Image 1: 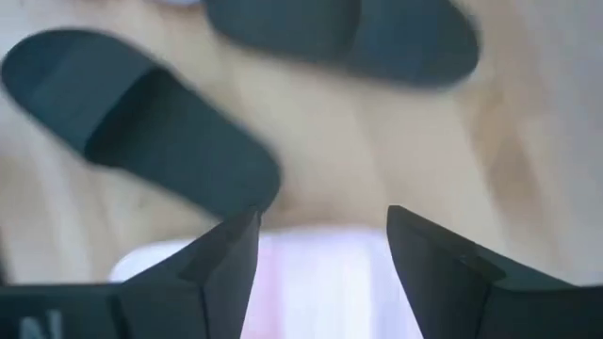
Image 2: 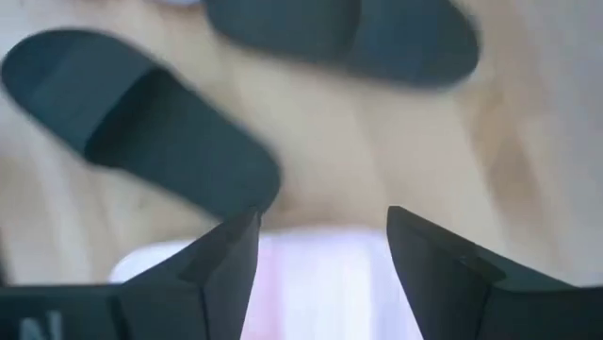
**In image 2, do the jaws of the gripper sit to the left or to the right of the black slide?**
right

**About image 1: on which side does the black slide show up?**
left

